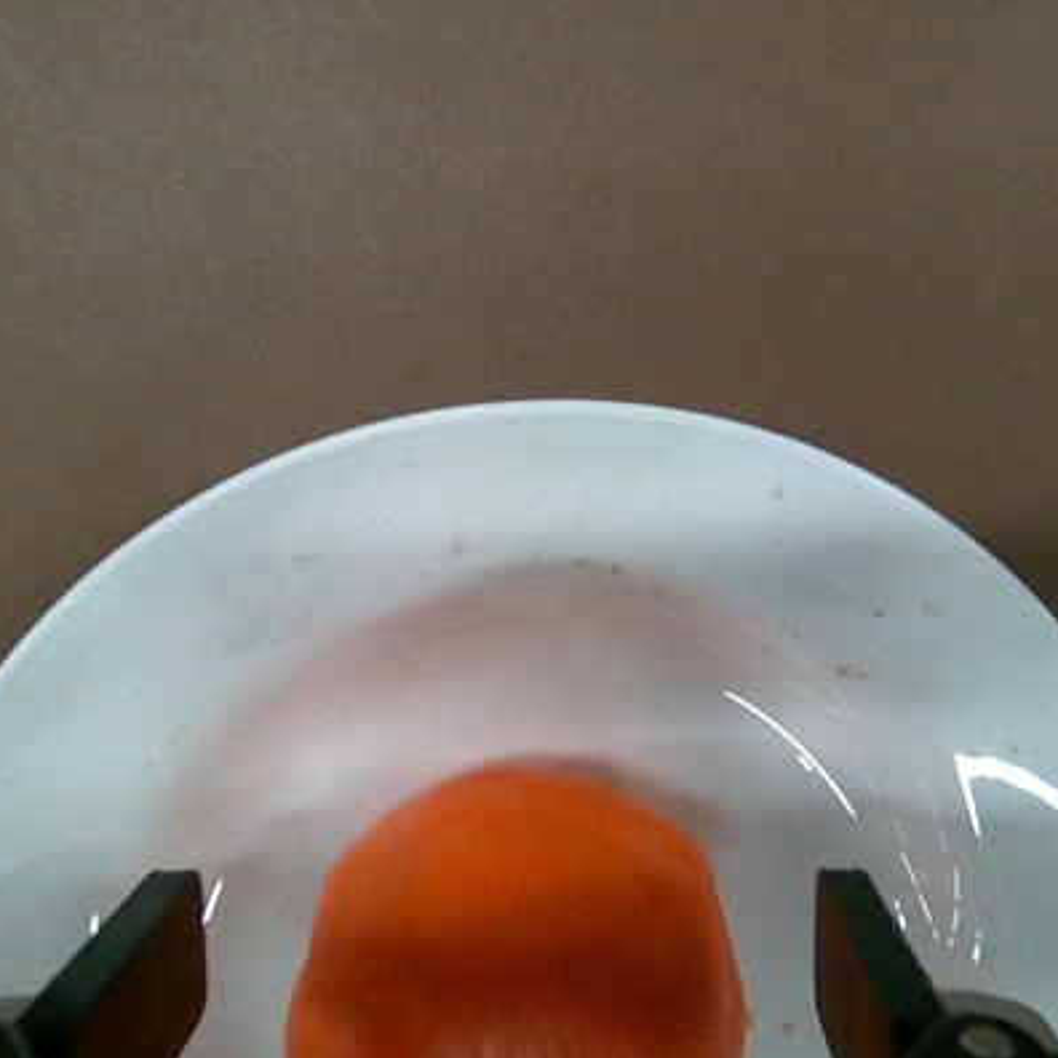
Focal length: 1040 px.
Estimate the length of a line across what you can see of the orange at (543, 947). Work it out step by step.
Real span ≈ 7.0 cm
Edges: (311, 947), (730, 947)
Apparent span = 730 - 311 = 419 px
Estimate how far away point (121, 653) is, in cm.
16.9
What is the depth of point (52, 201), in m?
0.183
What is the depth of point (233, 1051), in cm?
20.0
